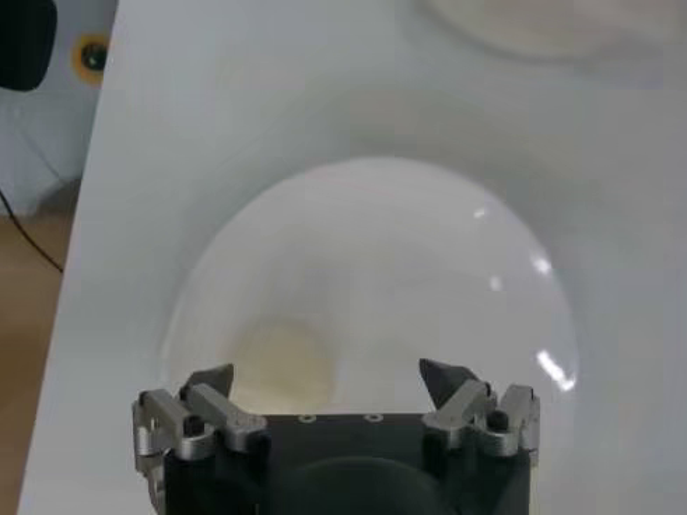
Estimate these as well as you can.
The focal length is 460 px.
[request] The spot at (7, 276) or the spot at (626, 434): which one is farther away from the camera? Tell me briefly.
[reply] I'd go with the spot at (7, 276).
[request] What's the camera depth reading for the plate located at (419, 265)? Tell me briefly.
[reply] Maybe 0.358 m.
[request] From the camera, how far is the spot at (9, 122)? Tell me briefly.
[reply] About 0.739 m.
